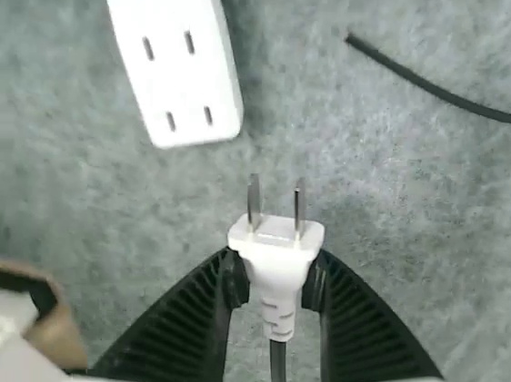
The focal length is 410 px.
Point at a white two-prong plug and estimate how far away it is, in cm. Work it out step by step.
Pixel: (277, 247)
Opposite edges: (228, 240), (309, 266)
Size in pixels = √((309 − 228)² + (266 − 240)²) = 85 px
Actual size ≈ 2.5 cm
Distance = focal length × actual size ÷ size in pixels = 410 × 2.5 ÷ 85 = 12.1 cm
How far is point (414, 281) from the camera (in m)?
0.185
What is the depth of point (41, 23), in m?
0.133
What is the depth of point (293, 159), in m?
0.158
